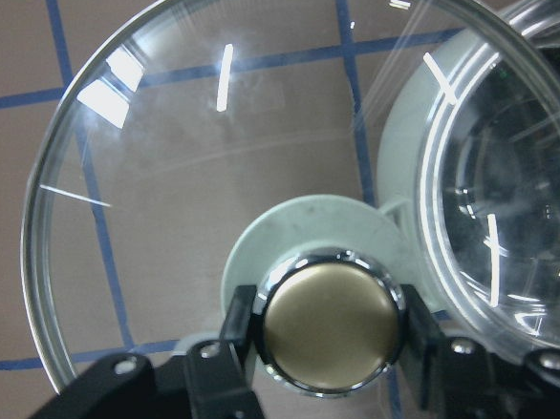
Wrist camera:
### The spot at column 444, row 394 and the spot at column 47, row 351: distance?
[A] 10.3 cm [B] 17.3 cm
[B] 17.3 cm

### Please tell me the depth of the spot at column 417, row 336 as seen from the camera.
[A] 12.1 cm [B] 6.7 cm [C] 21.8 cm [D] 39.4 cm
[A] 12.1 cm

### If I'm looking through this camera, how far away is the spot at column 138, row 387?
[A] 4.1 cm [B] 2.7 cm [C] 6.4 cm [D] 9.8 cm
[D] 9.8 cm

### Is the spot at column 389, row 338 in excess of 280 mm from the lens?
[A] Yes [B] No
[B] No

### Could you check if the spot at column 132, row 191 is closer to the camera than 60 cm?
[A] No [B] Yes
[B] Yes

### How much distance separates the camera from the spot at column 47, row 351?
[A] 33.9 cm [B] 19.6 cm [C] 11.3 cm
[B] 19.6 cm

